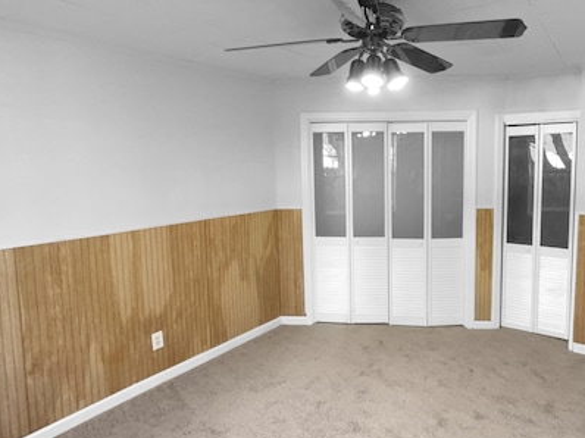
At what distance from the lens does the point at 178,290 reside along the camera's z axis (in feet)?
11.9

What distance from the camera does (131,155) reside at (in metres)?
3.29

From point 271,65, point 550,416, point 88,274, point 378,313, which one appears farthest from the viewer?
point 378,313

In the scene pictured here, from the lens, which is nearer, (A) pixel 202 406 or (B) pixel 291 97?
(A) pixel 202 406

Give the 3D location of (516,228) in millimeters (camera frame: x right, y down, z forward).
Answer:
(2108, 90, 4001)

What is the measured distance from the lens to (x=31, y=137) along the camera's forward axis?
2.81 metres

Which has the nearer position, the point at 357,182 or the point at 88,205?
the point at 88,205

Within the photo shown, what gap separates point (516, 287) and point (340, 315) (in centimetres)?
172

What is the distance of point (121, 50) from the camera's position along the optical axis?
3201 millimetres

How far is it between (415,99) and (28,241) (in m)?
3.12

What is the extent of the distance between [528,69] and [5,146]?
3672mm

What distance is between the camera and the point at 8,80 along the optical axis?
2.71 m

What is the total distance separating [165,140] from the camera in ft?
11.5

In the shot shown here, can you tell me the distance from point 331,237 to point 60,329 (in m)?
2.33

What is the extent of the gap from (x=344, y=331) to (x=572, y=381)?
77.6 inches

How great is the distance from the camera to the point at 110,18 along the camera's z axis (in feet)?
8.61

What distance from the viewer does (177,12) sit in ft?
8.21

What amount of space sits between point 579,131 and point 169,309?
11.7 ft

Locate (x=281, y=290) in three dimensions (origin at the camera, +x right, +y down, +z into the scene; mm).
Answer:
(-82, 710, 4581)

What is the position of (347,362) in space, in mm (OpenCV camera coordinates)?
(458, 1151, 3614)

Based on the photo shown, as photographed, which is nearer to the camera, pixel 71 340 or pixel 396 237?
pixel 71 340

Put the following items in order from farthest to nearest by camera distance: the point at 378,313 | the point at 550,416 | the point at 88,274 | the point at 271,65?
the point at 378,313
the point at 271,65
the point at 88,274
the point at 550,416

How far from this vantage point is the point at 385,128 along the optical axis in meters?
4.18
